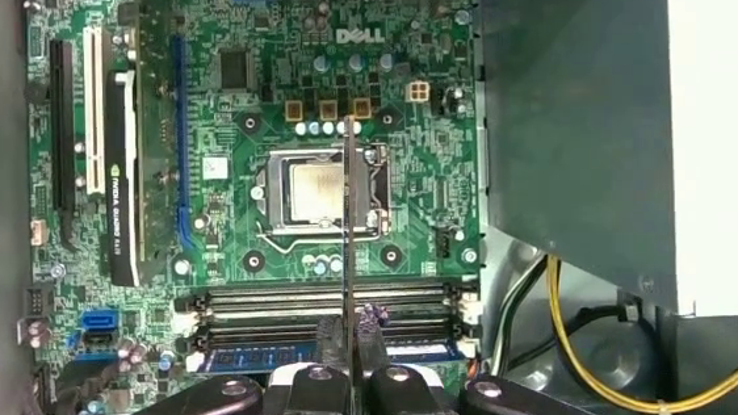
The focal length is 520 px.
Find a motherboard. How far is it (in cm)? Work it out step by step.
Position in the image: (191, 97)
Opposite edges: (31, 172), (476, 177)
Size in pixels = √((476 − 31)² + (177 − 172)²) = 445 px
Actual size ≈ 24.2 cm
Depth = focal length × actual size ÷ size in pixels = 520 × 24.2 ÷ 445 = 28.3 cm
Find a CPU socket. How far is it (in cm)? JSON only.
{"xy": [298, 192], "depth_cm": 28.0}
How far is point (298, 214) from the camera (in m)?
0.280
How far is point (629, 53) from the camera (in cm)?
16.6
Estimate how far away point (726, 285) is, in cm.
14.7
